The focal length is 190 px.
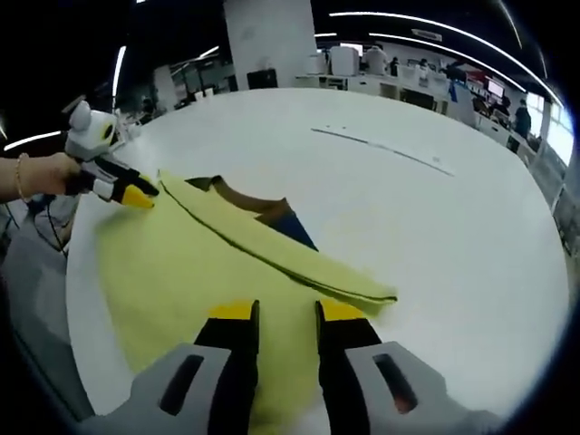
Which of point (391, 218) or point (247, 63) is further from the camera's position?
point (247, 63)

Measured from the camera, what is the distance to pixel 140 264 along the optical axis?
0.546 ft

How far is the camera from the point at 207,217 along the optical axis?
7.86 inches

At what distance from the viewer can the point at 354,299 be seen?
0.120 m

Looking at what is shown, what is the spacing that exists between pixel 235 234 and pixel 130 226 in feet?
0.619

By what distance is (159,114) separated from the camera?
3.906 m

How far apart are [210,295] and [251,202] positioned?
11.1cm

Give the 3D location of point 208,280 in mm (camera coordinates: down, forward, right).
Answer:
(54, 149, -67)

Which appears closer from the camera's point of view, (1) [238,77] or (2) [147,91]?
(1) [238,77]

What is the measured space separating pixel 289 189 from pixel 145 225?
0.203m

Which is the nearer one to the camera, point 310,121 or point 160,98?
point 310,121

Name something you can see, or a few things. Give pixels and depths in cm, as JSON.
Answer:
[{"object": "tabletop", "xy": [435, 227], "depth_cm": 16.1}]

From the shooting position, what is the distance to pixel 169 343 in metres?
0.107

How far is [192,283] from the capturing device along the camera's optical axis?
0.148 m

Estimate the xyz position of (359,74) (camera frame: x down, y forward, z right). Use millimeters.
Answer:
(-1780, 1780, 901)

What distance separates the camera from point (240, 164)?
0.291m

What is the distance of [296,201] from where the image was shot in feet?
0.695

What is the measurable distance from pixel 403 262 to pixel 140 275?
262 millimetres
